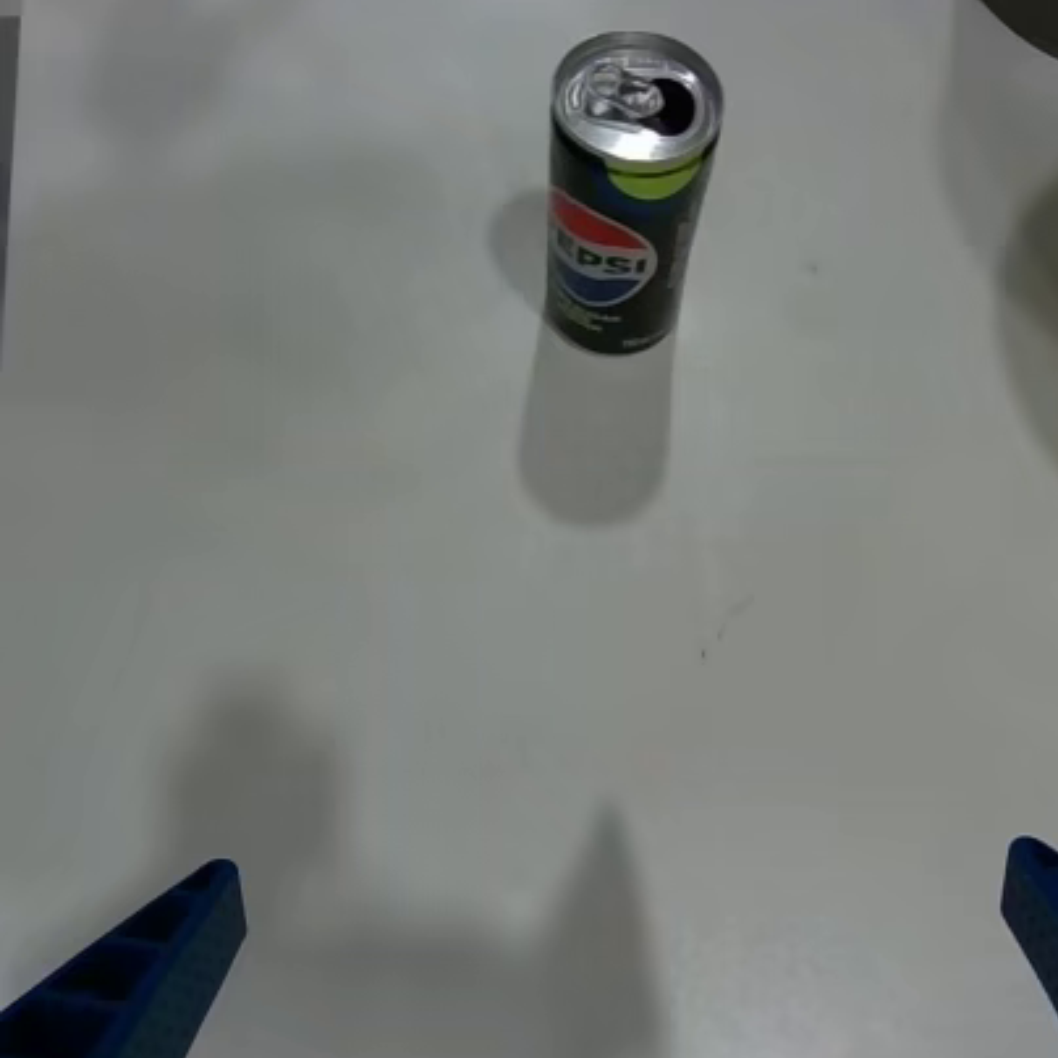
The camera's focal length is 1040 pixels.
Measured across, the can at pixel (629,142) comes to 4.7 cm.
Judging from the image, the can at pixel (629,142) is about 10.8 cm long.
